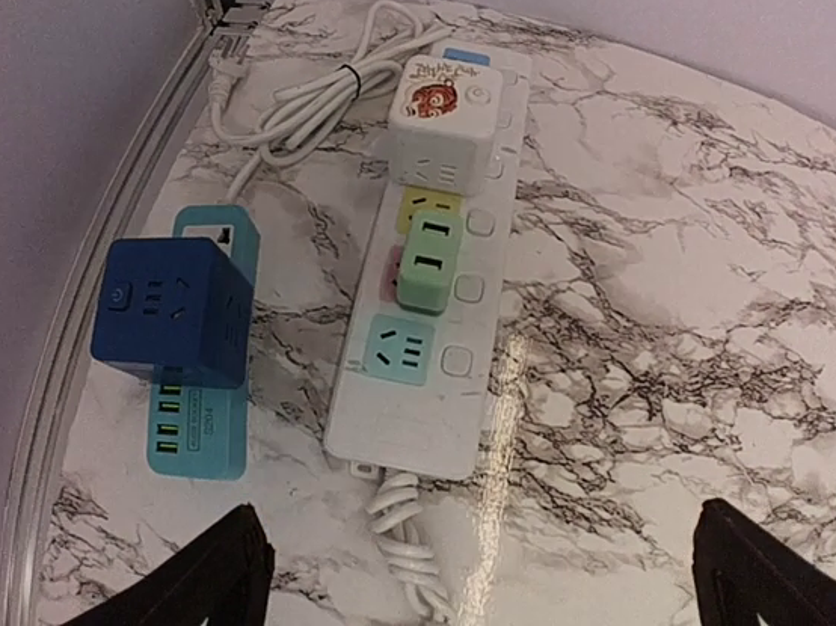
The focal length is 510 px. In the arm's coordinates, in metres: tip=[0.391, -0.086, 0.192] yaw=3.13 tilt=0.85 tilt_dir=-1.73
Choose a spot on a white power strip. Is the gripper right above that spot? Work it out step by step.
White power strip: at (414, 421)
Where the gripper would land: (430, 502)
Error right in the picture ≈ -0.009 m
Error up in the picture ≈ 0.043 m
Picture right, in the arm's axes = (cos(yaw), sin(yaw)) = (cos(3.13), sin(3.13)) = (-1.000, 0.012)
Picture up, in the arm's axes = (-sin(yaw), cos(yaw)) = (-0.012, -1.000)
Move = error right × picture right + error up × picture up = -0.009 × (-1.000, 0.012) + 0.043 × (-0.012, -1.000) = (0.008, -0.043) m
Goal = tip + move = (0.391, -0.086) + (0.008, -0.043) = (0.399, -0.129) m
Distance to move = √(0.008² + (-0.043)²) = 0.044 m
Lined up (within 0.02 m)? 0.044 ≥ 0.02, so no
